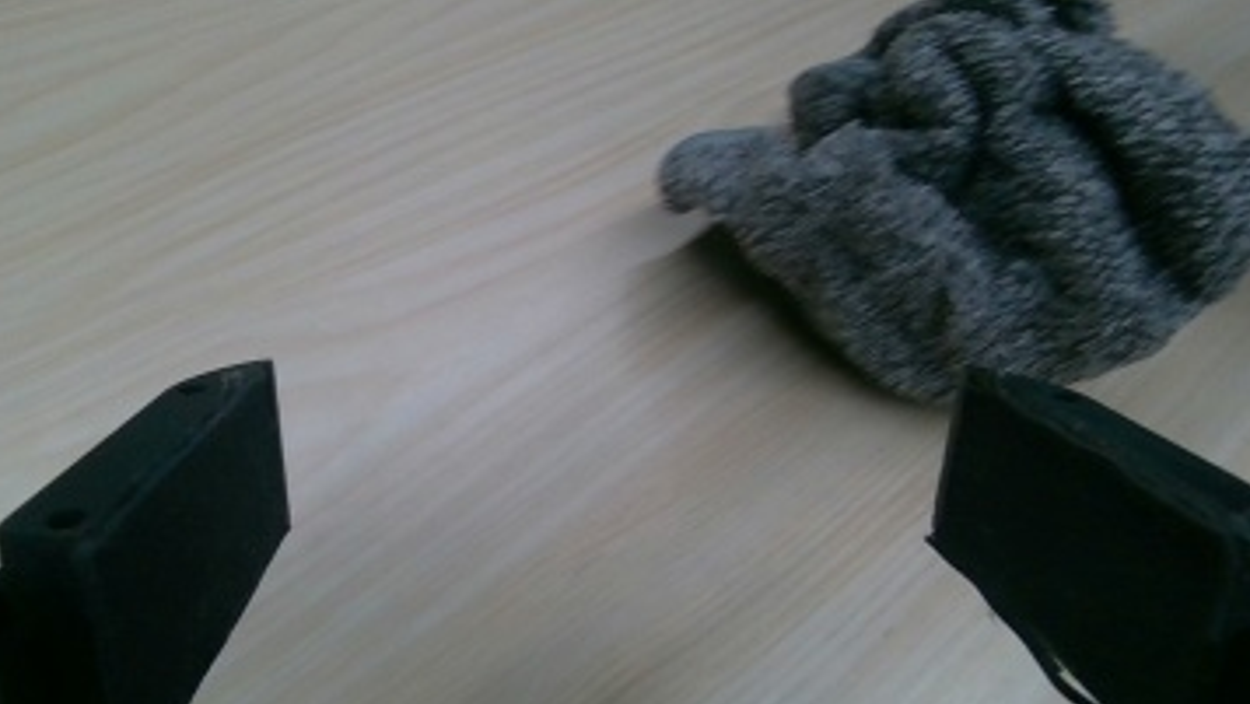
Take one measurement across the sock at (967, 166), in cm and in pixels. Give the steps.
True span ≈ 9.1 cm
Edge pixels: (859, 53), (1146, 355)
Span in the image = √((1146 - 859)² + (355 - 53)²) = 417 px
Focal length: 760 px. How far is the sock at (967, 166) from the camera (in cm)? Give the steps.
Distance = focal length · true span / span in the image = 760 · 9.1 / 417 = 16.6 cm
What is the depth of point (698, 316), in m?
0.194
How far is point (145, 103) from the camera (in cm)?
21.3
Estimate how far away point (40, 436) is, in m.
0.155
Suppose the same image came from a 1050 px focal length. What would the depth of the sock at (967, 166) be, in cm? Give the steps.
Distance = focal length · true span / span in the image = 1050 · 9.1 / 417 = 22.9 cm
